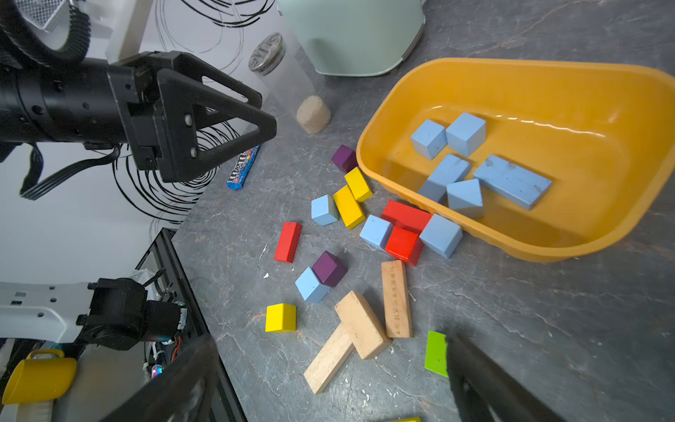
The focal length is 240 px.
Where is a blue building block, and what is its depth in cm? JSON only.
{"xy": [514, 182], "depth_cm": 23.6}
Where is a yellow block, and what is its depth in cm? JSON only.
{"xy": [350, 210], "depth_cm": 33.7}
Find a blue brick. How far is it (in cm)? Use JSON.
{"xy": [441, 233], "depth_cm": 24.4}
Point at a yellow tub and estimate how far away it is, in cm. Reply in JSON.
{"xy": [580, 120], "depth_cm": 23.2}
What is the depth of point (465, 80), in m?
0.283
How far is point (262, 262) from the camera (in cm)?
41.0
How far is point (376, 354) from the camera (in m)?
0.251
